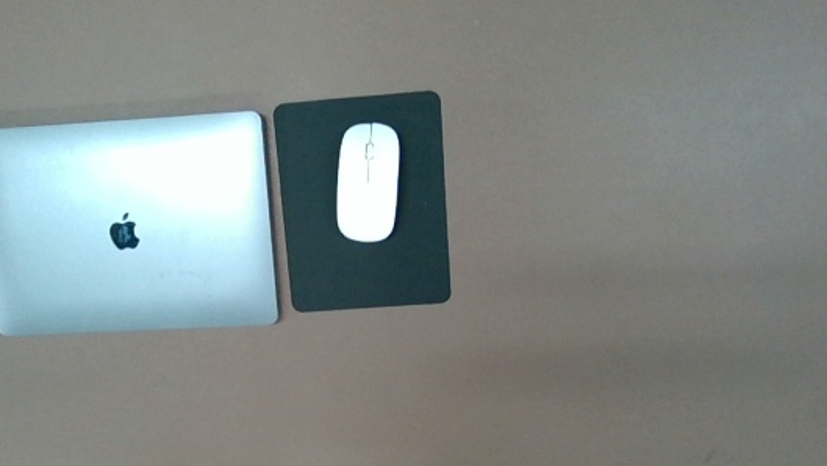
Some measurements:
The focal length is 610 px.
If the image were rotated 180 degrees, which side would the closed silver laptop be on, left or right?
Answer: right
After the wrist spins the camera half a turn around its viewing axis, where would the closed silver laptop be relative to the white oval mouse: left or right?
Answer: right
